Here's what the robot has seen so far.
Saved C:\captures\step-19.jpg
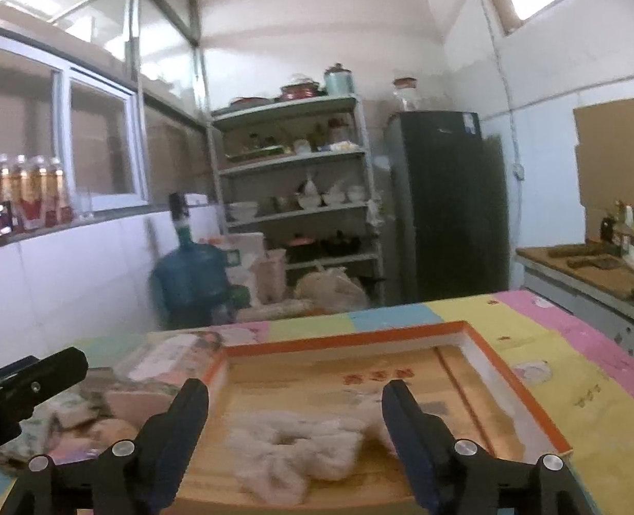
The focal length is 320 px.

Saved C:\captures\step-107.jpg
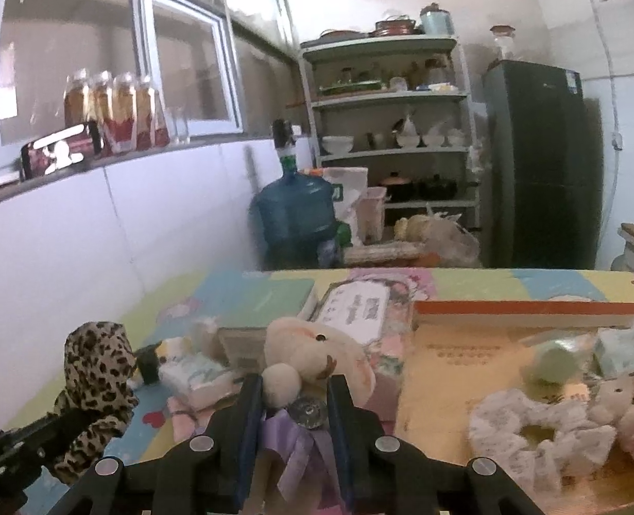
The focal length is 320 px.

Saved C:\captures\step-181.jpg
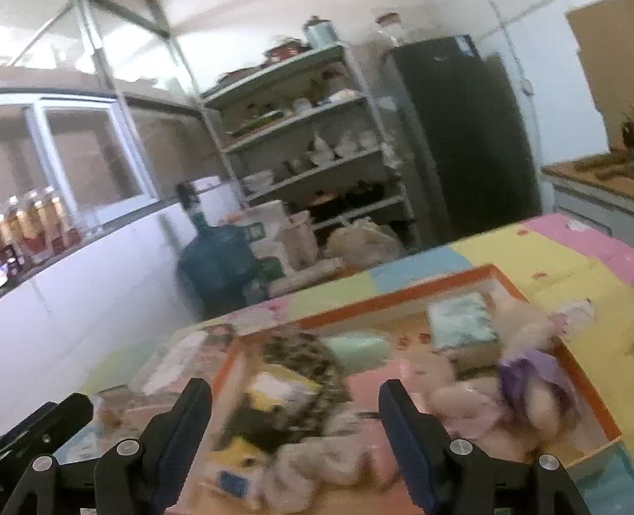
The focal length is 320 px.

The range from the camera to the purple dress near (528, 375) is 13 centimeters.
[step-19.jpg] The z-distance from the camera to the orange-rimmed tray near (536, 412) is 18 centimeters.
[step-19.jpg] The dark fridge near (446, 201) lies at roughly 184 centimeters from the camera.
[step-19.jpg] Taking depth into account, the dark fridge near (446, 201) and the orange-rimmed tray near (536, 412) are 184 centimeters apart.
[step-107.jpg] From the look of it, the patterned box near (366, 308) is 26 centimeters from the camera.
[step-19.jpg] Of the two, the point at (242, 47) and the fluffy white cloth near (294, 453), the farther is the point at (242, 47).
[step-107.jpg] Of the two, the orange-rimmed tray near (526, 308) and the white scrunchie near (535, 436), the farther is the orange-rimmed tray.
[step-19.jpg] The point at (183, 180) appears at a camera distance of 184 centimeters.
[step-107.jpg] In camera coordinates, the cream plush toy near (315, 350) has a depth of 13 centimeters.
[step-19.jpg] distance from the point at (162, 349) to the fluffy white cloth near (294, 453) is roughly 21 centimeters
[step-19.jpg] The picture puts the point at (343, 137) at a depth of 219 centimeters.
